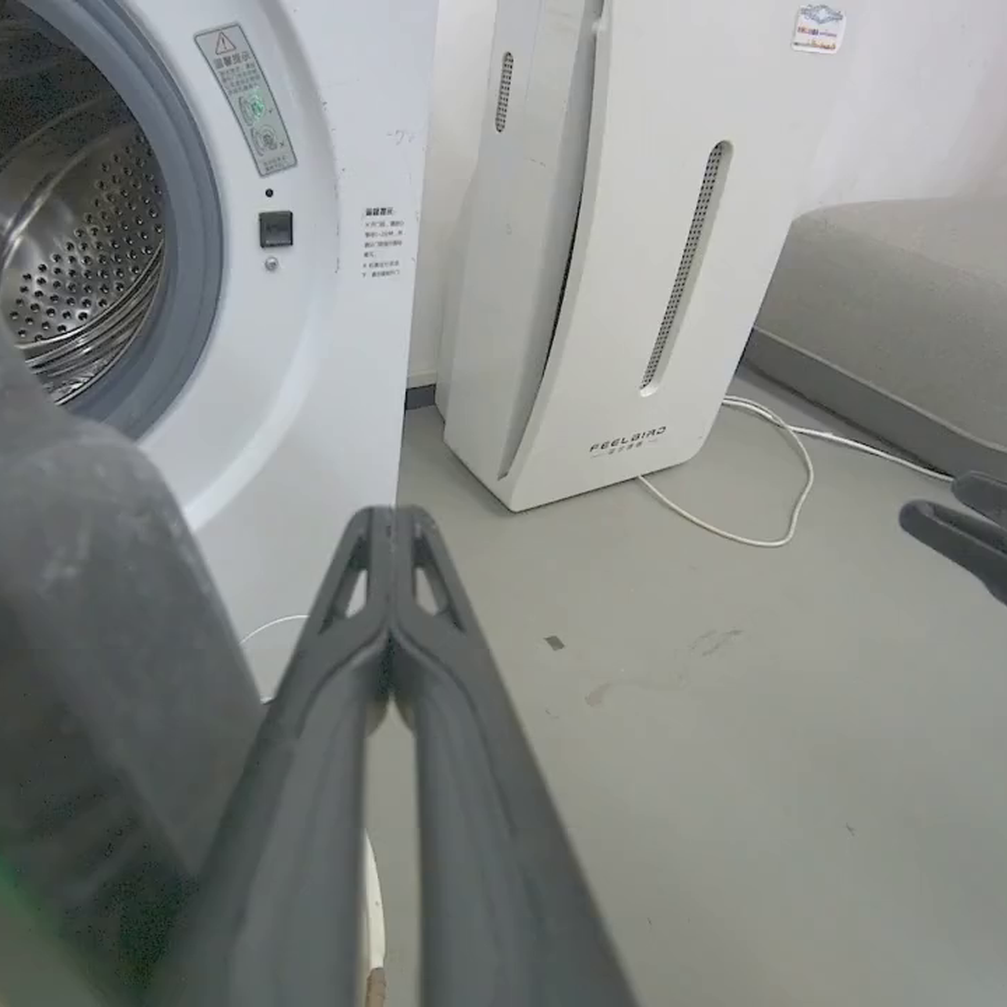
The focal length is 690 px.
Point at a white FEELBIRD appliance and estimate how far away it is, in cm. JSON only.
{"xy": [663, 95], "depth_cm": 65.1}
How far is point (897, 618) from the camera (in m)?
0.883
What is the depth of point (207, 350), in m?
0.465
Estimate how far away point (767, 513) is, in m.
1.048
